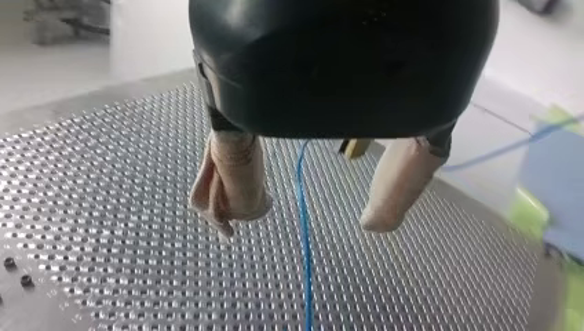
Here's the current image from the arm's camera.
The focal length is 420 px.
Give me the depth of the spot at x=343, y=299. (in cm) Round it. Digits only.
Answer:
54
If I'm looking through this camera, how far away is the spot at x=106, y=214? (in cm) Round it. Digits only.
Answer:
53
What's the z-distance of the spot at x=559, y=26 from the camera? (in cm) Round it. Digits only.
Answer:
97
